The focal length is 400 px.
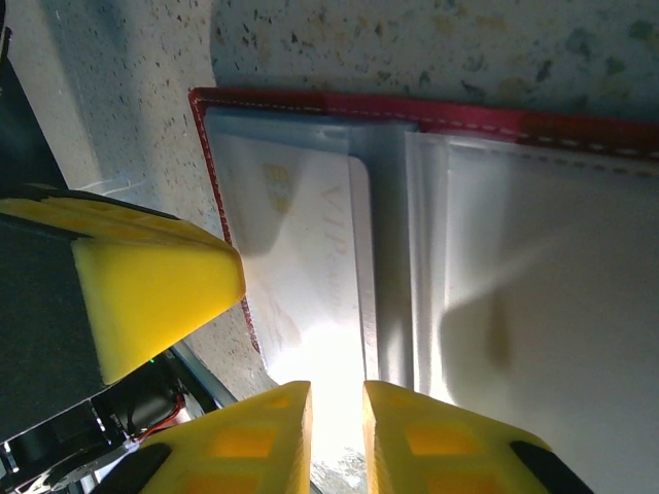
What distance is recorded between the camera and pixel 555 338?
67mm

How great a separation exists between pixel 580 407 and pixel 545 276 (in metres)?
0.025

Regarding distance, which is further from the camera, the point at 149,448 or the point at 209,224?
the point at 209,224

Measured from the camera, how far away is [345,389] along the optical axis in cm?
11.1

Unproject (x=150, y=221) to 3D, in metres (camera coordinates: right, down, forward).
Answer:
(-0.054, -0.009, 0.121)

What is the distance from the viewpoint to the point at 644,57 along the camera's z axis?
0.146ft

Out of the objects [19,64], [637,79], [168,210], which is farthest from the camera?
[19,64]

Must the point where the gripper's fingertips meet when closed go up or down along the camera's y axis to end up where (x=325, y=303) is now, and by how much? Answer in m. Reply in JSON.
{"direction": "up", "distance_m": 0.022}

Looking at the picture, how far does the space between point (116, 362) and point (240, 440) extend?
4.2 centimetres

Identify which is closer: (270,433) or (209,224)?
(270,433)

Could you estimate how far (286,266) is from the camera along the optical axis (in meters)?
0.104

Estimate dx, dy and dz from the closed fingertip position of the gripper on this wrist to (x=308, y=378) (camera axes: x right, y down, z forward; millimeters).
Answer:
(-8, 5, 32)

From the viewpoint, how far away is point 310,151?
0.078 m

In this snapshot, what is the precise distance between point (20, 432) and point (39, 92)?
401 mm

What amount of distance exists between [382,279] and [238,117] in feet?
0.165

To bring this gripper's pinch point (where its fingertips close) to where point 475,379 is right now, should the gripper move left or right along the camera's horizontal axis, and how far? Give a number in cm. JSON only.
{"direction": "right", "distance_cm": 2.9}

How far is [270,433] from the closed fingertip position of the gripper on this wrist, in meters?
0.028

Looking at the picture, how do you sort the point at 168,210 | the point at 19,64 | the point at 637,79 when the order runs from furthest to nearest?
1. the point at 19,64
2. the point at 168,210
3. the point at 637,79

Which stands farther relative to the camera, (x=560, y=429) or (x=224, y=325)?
(x=224, y=325)

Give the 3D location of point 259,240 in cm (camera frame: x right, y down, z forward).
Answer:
(-1.9, -0.3, 11.0)

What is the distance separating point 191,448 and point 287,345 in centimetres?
6.5

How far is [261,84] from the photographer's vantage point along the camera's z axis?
102 millimetres

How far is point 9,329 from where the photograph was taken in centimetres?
9.1

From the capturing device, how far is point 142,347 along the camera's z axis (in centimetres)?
9.6

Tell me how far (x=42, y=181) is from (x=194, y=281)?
23.60 inches

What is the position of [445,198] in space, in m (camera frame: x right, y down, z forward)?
(0.020, -0.009, 0.071)

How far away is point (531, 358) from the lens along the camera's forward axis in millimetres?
72
